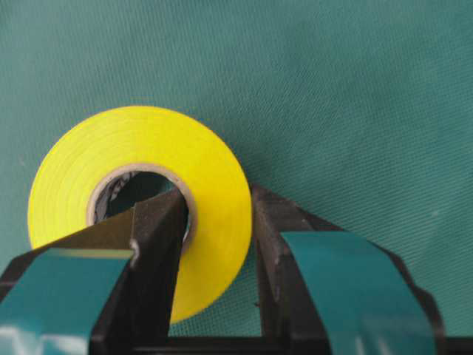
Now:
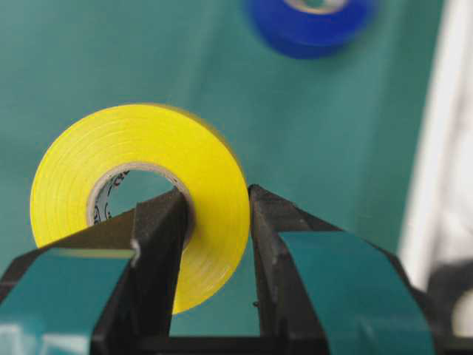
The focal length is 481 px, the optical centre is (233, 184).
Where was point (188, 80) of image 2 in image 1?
out of view
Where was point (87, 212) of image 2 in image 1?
moved
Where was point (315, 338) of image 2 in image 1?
on the gripper
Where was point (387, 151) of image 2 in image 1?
out of view
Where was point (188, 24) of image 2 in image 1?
out of view
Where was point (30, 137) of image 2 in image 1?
[335, 33]
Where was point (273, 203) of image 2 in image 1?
on the gripper
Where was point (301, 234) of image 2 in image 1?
on the gripper
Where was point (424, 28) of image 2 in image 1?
out of view
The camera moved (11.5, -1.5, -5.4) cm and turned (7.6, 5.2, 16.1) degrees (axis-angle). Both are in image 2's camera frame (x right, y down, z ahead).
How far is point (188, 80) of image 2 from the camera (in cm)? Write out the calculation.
In image 1: out of view, so can't triangulate
Estimated depth ≈ 26.9 cm
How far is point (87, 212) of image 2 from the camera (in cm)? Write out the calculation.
In image 1: it moved, so can't triangulate
Estimated depth ≈ 13.5 cm
